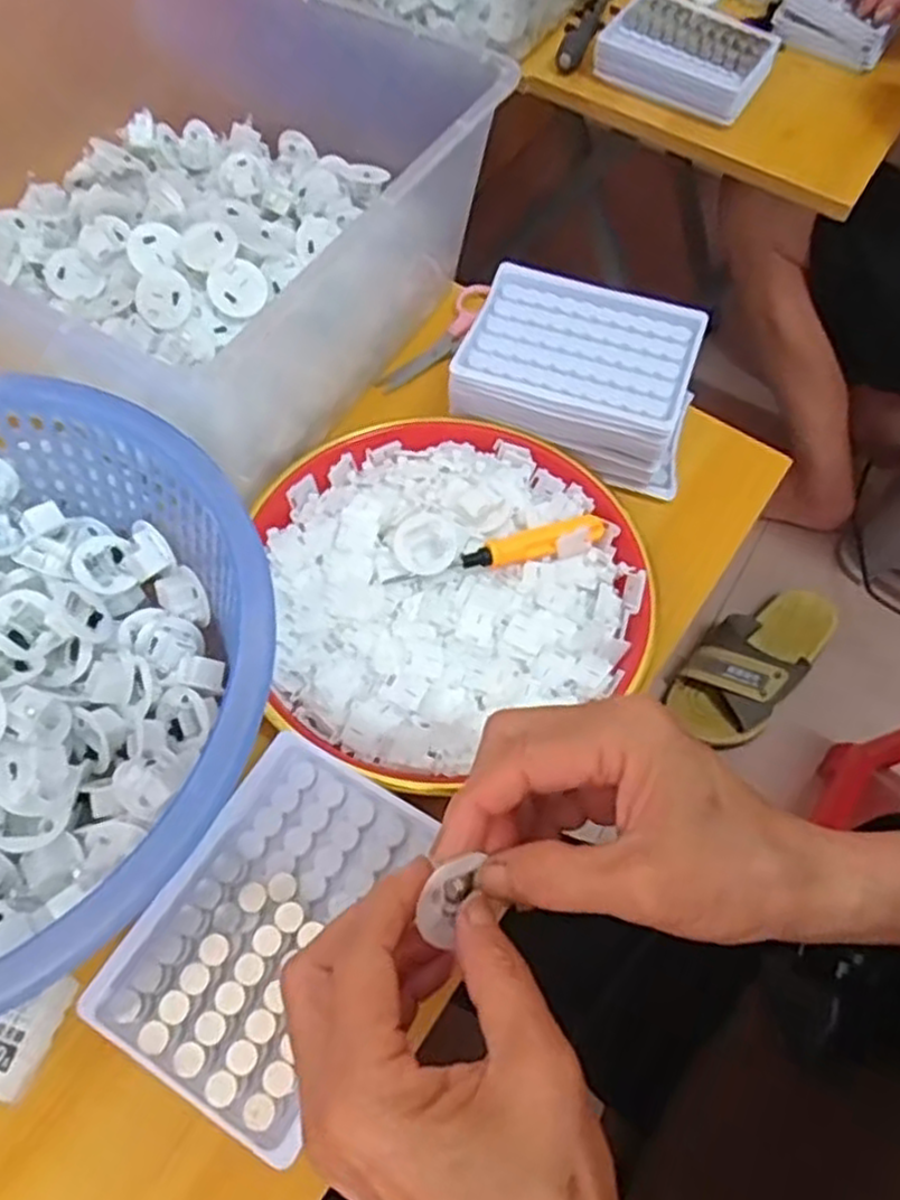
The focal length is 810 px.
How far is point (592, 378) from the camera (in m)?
0.466
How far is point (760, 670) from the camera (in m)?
0.940
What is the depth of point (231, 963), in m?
0.309
